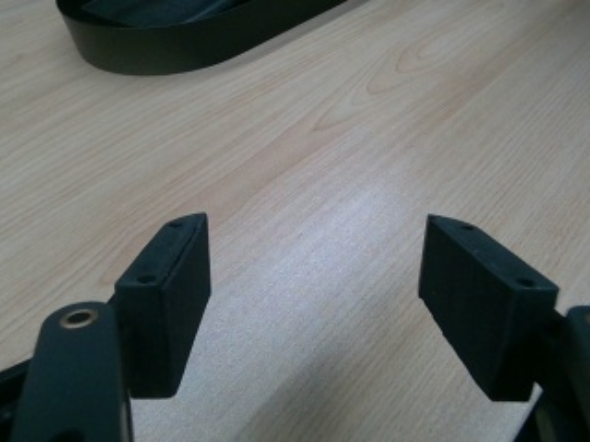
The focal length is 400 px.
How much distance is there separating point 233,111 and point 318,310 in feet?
0.43

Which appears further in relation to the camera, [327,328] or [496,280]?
[327,328]

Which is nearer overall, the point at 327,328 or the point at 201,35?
the point at 327,328

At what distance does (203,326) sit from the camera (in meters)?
0.14

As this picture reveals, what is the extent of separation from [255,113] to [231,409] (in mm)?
157

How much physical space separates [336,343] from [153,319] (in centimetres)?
8.2

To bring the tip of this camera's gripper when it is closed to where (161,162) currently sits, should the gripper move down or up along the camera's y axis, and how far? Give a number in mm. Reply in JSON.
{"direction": "up", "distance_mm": 37}

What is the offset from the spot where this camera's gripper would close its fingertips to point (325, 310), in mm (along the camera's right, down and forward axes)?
(6, 25, 32)

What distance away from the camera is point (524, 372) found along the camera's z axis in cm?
7.3

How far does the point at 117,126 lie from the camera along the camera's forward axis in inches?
8.76

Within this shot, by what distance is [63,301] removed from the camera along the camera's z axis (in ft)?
0.49

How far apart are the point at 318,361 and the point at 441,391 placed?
1.56 inches

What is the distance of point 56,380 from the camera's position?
0.05 metres

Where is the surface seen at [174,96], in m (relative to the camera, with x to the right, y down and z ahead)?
(-0.073, -0.076, 0.240)

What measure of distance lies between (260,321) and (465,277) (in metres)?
0.08

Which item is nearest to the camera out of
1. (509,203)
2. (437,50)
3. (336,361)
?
(336,361)

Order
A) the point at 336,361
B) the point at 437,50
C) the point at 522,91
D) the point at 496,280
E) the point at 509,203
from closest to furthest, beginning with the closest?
the point at 496,280 < the point at 336,361 < the point at 509,203 < the point at 522,91 < the point at 437,50

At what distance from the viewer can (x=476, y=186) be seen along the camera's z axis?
0.601 ft

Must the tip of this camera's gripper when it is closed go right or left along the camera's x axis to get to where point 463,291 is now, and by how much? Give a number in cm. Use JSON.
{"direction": "right", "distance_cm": 3.0}

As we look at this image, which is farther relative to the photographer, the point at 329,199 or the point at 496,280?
the point at 329,199

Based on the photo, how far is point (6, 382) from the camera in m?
0.06

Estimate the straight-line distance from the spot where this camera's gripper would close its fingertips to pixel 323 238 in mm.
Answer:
53

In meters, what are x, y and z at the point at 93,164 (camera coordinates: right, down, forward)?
(-0.104, -0.029, 0.202)

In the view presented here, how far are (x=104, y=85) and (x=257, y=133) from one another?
116mm

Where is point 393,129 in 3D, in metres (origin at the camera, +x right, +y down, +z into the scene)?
(0.051, -0.048, 0.212)

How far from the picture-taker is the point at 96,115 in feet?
0.76

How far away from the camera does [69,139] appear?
8.53 inches
